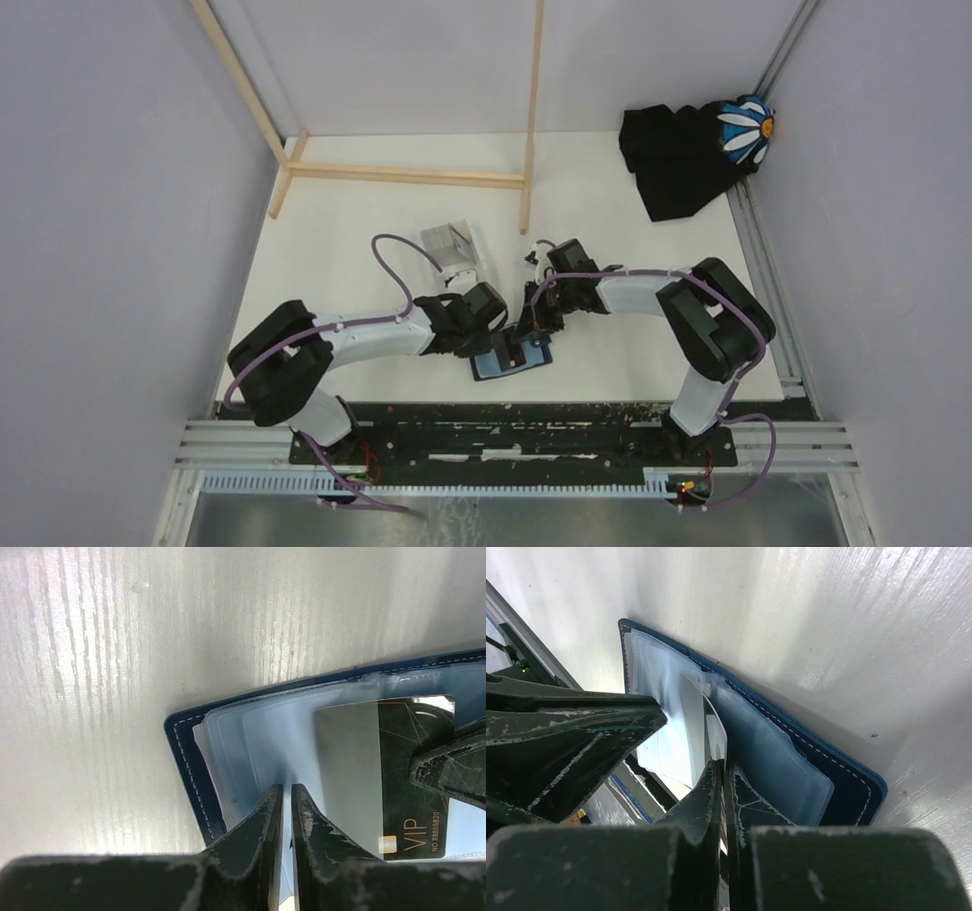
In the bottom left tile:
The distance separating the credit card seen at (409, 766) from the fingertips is 5.2 centimetres.
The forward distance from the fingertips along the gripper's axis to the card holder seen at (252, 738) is 0.9 centimetres.
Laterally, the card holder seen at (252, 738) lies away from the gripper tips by 1.2 centimetres to the left.
